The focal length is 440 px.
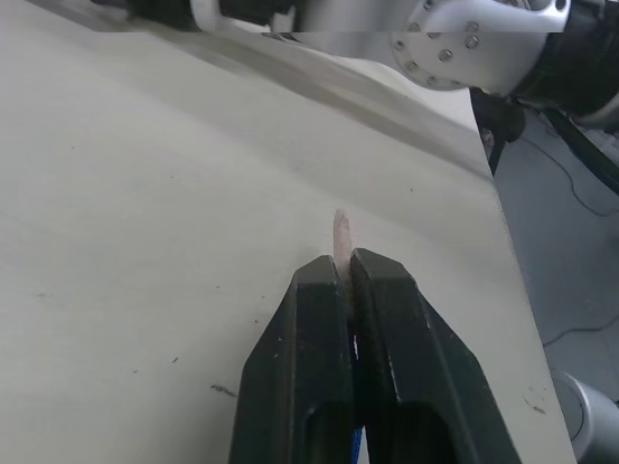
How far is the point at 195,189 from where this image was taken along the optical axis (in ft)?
0.474

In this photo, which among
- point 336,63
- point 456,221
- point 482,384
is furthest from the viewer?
point 336,63

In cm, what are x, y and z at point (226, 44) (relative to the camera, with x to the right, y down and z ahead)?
(-4.4, -10.1, 23.5)

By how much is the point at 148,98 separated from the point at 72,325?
10.5cm

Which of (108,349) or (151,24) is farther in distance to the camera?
(151,24)

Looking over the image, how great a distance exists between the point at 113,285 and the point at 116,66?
0.114 metres

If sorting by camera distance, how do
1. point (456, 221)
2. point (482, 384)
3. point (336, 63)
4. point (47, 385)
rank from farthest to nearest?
point (336, 63), point (456, 221), point (47, 385), point (482, 384)

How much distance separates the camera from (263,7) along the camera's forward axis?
206 mm

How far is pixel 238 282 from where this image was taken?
0.123 m

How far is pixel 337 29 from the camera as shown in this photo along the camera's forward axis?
8.13 inches

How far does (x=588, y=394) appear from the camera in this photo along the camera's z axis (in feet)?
1.041

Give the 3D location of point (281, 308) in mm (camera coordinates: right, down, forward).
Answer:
(-5, 13, 75)

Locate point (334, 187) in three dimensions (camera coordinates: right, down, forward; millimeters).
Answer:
(10, -18, 176)

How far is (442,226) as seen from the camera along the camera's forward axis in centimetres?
18.7

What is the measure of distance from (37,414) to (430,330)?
0.253ft

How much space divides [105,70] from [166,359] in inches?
5.17

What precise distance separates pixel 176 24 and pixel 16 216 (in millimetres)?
149

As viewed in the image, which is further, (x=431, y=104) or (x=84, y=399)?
(x=431, y=104)

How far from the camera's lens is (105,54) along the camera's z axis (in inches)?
7.29

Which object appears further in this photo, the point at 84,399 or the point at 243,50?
the point at 243,50

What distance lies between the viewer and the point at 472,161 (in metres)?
0.250

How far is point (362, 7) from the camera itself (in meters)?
0.195

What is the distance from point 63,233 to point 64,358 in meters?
0.036
